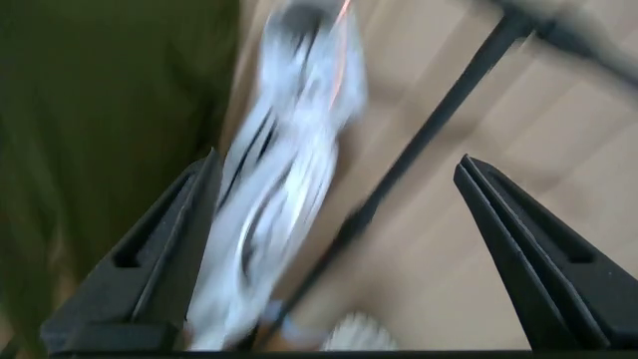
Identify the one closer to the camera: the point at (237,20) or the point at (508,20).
The point at (508,20) is nearer.

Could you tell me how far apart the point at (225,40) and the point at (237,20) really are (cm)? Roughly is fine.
4 cm or so.

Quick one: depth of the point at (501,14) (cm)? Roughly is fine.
48 cm from the camera.

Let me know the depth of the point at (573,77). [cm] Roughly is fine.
Somewhere near 52 cm.

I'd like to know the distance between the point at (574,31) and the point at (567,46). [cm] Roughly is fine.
My estimate is 2 cm.

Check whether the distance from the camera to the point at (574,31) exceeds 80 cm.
No

